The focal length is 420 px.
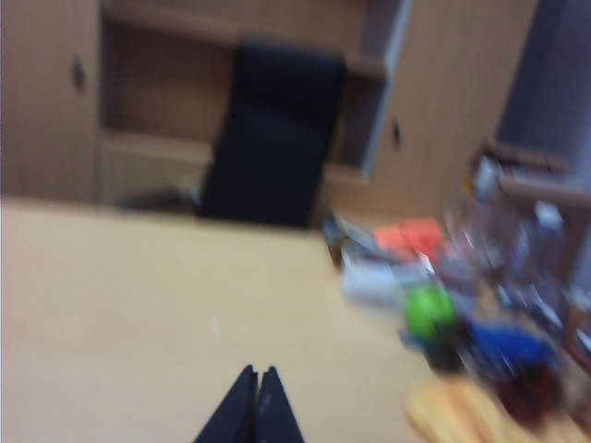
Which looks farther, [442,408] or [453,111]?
[453,111]

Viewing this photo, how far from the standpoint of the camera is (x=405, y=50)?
64.15 inches

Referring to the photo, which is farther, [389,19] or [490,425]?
[389,19]

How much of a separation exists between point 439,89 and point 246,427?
6.029 feet

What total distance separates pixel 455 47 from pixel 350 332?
143.1 cm

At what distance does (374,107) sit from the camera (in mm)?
1764

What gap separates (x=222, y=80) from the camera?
1.718 metres

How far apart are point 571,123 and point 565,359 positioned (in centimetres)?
150.2

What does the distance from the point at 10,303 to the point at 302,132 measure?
0.944 metres

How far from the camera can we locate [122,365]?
51.0 centimetres

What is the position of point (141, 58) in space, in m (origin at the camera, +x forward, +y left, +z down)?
(1.626, 0.613, -0.623)

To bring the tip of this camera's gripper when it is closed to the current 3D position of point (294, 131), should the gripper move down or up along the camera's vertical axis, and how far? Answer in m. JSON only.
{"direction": "up", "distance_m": 0.320}

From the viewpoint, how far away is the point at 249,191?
1427 millimetres

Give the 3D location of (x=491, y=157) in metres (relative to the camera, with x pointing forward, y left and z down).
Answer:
(0.877, -0.397, -0.131)

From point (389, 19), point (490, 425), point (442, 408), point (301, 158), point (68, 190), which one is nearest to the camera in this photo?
point (490, 425)

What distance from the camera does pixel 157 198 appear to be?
147.4 centimetres

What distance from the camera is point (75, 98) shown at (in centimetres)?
143.5

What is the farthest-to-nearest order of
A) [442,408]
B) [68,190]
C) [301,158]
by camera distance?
[68,190], [301,158], [442,408]

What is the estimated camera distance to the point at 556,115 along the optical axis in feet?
6.020

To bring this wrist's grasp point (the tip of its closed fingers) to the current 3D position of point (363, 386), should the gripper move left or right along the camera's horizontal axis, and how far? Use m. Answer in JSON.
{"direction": "right", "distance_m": 0.093}

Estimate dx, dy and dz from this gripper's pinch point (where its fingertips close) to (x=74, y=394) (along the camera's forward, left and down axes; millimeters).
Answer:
(359, 235, 151)

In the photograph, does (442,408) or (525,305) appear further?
(525,305)

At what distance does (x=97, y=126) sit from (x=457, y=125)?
4.693 feet

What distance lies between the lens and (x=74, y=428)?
16.38 inches

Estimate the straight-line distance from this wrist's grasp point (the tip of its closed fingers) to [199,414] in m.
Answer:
0.421

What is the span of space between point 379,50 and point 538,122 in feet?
2.684

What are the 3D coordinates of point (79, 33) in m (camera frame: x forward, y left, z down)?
(1.370, 0.718, -0.607)
